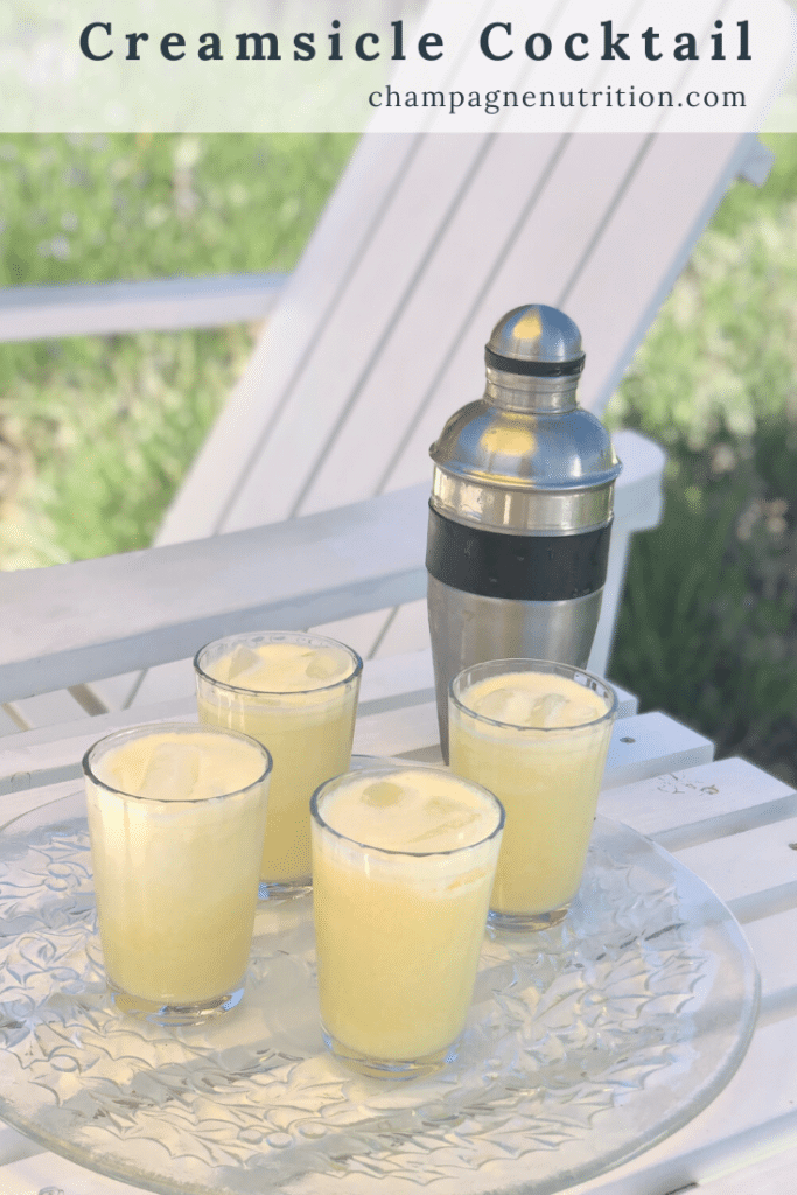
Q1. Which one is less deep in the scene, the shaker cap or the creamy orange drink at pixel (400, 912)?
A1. the creamy orange drink

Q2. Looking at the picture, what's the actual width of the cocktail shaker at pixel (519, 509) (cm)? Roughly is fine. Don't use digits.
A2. eight centimetres

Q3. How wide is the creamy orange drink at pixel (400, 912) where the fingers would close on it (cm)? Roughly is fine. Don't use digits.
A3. six centimetres

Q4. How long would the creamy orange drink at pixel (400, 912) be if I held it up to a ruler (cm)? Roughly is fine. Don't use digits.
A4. twelve centimetres

